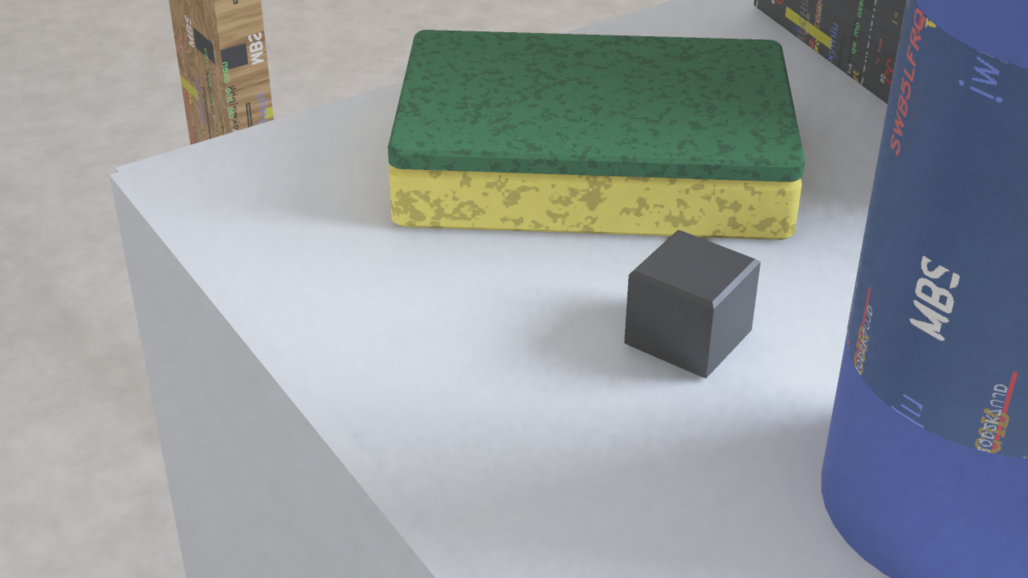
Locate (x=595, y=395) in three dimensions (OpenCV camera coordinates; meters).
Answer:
(0.019, 0.025, 0.335)

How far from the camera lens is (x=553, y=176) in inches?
14.82

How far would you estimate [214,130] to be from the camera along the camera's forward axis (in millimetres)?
1631

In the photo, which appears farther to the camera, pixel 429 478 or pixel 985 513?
pixel 429 478

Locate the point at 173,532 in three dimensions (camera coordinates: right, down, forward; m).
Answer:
(-0.463, 0.332, 1.979)

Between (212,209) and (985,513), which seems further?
(212,209)

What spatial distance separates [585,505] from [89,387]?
202.9cm

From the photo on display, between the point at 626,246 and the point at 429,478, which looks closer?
the point at 429,478

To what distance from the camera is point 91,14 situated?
3240 millimetres

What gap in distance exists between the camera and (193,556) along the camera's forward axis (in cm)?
48.5

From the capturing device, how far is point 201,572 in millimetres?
482

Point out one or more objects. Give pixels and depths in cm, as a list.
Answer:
- block [691, 303]: 32.9 cm

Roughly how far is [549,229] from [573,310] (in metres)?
0.033

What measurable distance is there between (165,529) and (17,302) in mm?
615

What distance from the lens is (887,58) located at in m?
0.437

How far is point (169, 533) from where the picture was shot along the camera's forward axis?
6.489ft

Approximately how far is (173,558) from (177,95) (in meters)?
1.280

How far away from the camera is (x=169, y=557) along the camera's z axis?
6.374 feet
